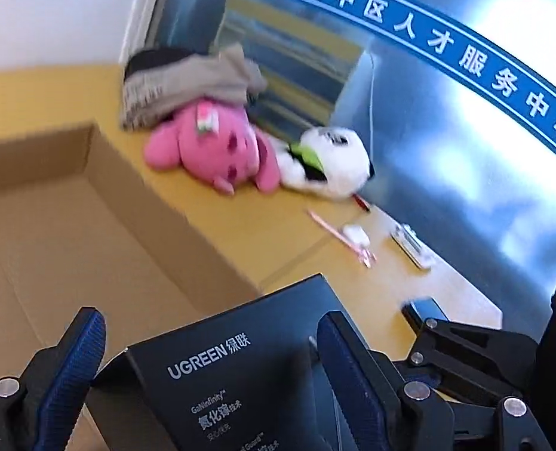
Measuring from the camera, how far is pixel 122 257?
0.387 metres

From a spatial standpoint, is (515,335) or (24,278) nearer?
(515,335)

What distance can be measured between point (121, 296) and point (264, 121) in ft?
2.253

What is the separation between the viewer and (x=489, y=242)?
72.3 centimetres

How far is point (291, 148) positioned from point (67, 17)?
25.90 inches

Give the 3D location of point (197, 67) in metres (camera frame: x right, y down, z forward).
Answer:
(-0.141, -0.295, 0.625)

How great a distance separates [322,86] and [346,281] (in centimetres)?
48.8

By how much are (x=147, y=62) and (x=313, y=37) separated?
394 millimetres

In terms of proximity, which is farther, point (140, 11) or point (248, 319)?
point (140, 11)

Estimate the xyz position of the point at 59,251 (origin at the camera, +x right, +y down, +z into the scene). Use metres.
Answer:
(-0.235, 0.030, 0.348)

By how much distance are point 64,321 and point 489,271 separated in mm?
819

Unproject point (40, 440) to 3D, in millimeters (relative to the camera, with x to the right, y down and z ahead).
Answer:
(-46, 46, 54)

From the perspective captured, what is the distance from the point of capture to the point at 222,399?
95 millimetres

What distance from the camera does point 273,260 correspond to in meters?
0.507

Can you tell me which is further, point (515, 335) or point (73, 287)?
point (73, 287)

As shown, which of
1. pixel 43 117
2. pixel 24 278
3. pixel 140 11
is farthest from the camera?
pixel 140 11

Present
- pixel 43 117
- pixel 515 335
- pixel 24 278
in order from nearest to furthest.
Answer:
pixel 515 335 < pixel 24 278 < pixel 43 117

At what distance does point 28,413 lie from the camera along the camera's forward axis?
5.8cm

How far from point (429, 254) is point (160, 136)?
554mm

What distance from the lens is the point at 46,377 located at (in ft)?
0.227

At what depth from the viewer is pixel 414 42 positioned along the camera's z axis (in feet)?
2.168

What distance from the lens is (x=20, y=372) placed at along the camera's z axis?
0.231m

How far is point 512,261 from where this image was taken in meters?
0.706
